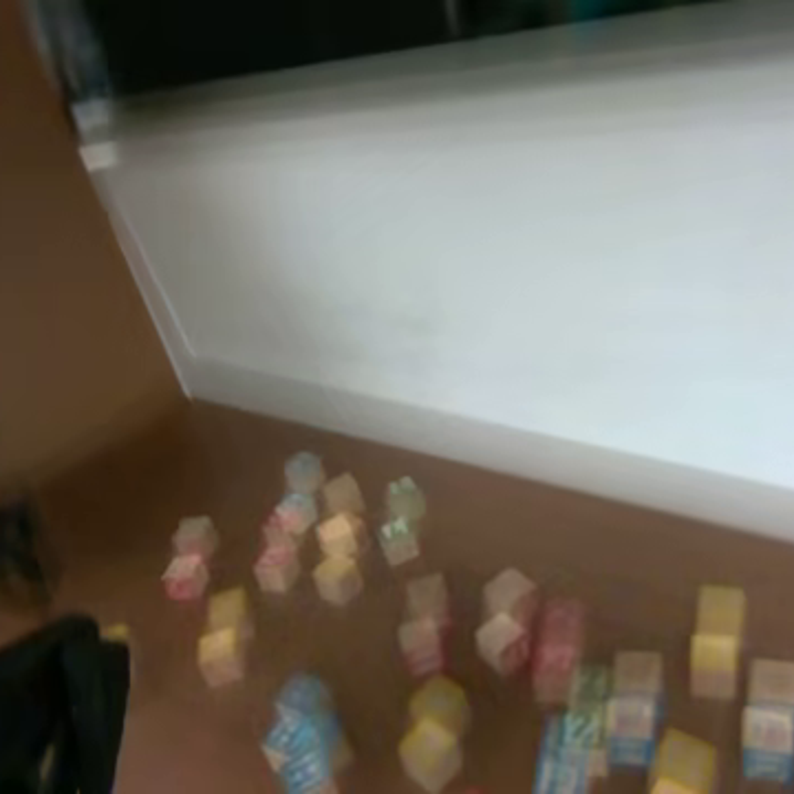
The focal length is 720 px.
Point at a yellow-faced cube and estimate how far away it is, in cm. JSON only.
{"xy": [440, 704], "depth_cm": 54.7}
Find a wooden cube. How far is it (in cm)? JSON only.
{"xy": [336, 574], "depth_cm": 66.2}
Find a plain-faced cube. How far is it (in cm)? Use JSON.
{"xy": [184, 576], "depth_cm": 71.6}
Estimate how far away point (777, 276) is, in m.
0.541
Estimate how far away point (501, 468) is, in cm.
81.8
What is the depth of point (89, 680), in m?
0.085
